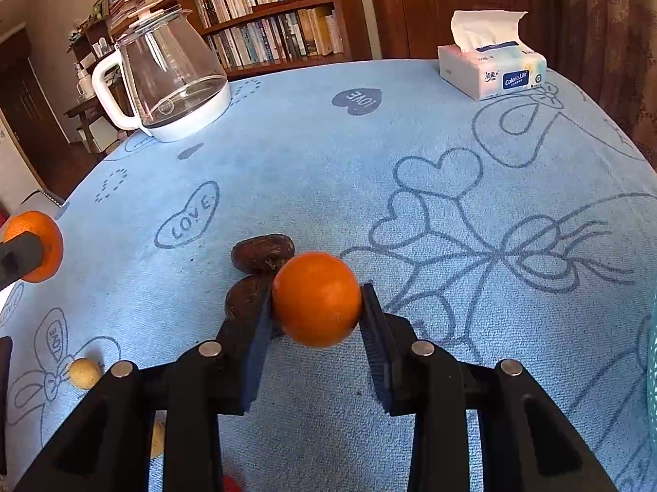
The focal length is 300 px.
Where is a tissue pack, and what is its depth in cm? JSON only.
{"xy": [488, 62], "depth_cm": 26.4}
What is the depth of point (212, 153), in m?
0.329
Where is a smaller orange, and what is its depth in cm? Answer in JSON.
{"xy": [315, 290], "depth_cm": 10.4}
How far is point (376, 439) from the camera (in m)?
0.112
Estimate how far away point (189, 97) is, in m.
0.371
